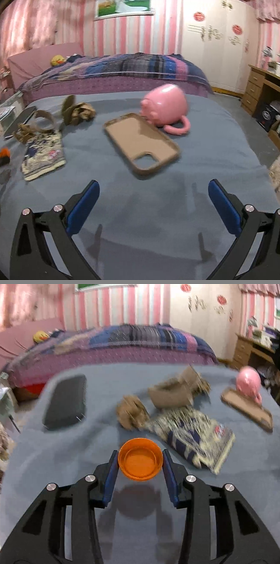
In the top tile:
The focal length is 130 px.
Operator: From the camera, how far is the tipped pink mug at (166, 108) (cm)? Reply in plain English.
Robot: The depth is 22.5 cm.
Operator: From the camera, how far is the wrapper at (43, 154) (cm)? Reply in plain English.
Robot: The depth is 19.2 cm.
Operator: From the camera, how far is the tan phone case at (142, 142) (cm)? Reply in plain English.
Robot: The depth is 21.9 cm.
